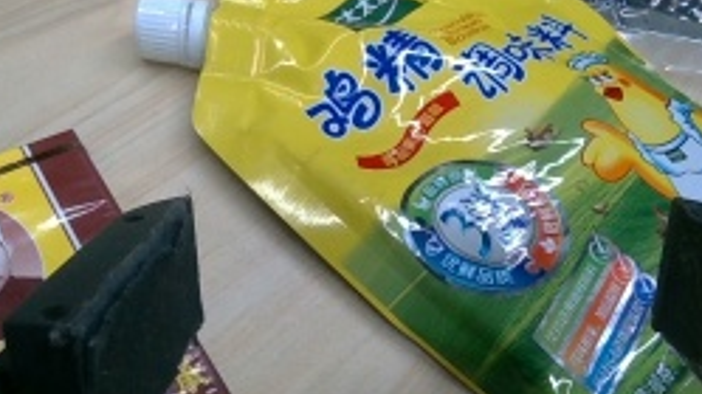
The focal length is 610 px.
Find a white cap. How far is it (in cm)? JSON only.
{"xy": [170, 18], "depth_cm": 17.8}
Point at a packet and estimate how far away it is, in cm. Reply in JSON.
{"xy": [435, 111], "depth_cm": 17.6}
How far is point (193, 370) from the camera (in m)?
0.11
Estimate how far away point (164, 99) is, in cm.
18.4
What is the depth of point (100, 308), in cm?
6.6
